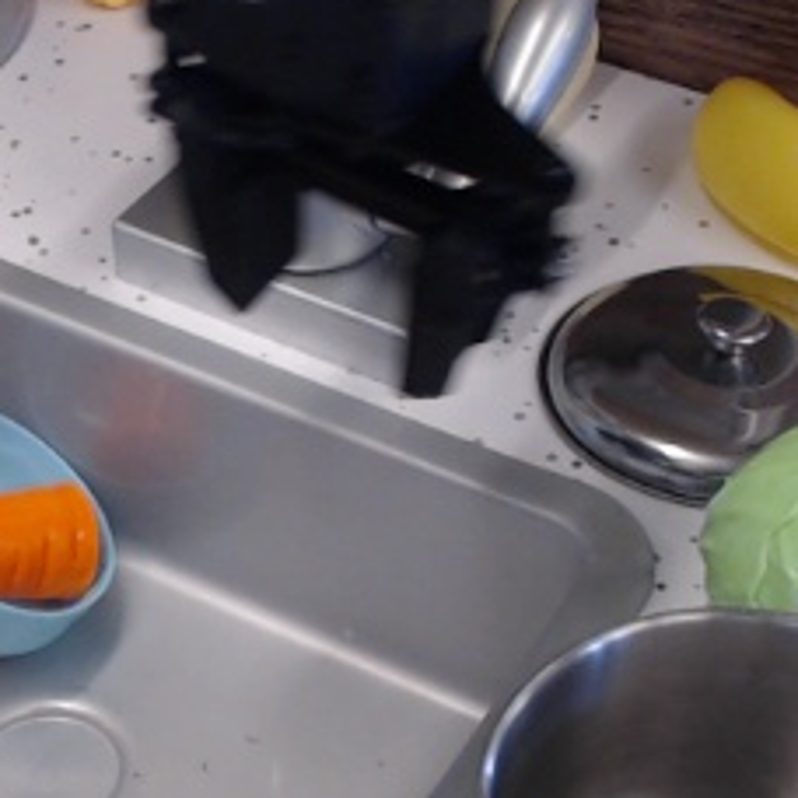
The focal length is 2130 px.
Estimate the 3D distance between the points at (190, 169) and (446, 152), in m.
0.063
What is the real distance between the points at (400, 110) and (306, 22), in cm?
2.5
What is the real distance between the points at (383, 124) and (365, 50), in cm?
1.7
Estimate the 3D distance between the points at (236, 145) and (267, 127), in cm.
0.8
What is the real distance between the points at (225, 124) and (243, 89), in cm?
0.8
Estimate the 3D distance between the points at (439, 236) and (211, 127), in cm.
5.6
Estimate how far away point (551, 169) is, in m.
0.415
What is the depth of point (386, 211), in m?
0.441
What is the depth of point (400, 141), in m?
0.419
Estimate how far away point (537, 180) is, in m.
0.413
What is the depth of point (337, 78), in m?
0.413
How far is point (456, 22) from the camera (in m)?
0.421
